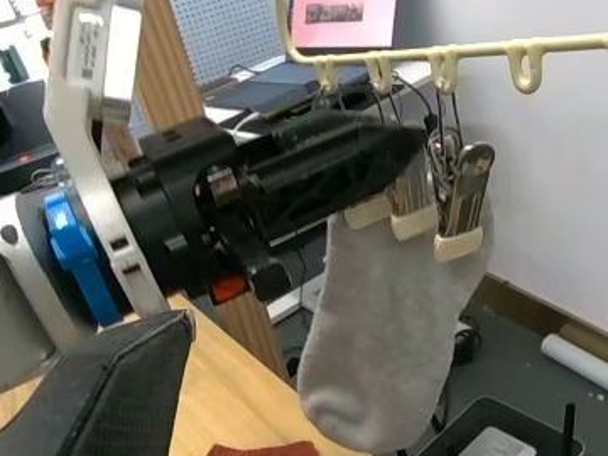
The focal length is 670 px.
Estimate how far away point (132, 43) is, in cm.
20.1
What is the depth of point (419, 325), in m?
0.340
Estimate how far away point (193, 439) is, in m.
0.500
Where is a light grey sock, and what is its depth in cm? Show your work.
Position in the image: (382, 338)
Edge pixels: (318, 306), (452, 332)
Size in pixels = sqrt((452 - 318)**2 + (332 - 306)**2) = 136 px
Actual size ~ 7.3 cm
Distance from the camera = focal length * actual size / size in pixels = 670 * 7.3 / 136 = 36.0 cm
